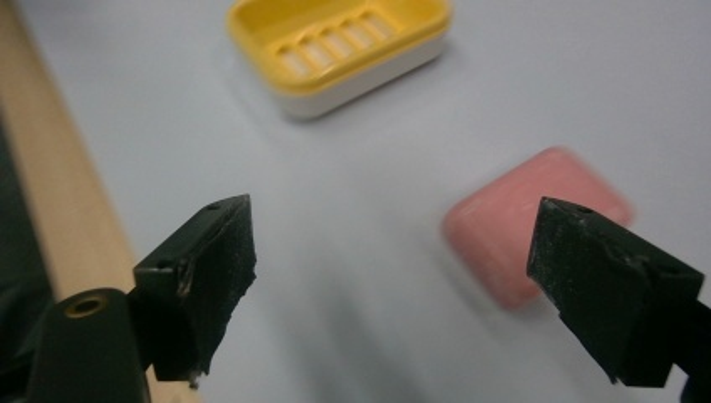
**Could you check which is nearer to the camera, the spot at pixel (121, 39) or the spot at pixel (634, 212)?**
spot at pixel (634, 212)

**The spot at pixel (118, 167) — depth? I need it in millimetres. Digits only.**
213

**Of the spot at pixel (262, 187) and the spot at pixel (49, 93), which one is farther from the camera?**
spot at pixel (49, 93)

**distance camera the spot at pixel (64, 118)
I need it in millimetres. Digits only.**
231

**Guess how far the spot at pixel (436, 204) is from the lens. I need it in millimetres. Digits only.**
202

**How far is the spot at pixel (121, 39) located from the spot at pixel (49, 93)? I need it in millimetres. Digits only.**
63

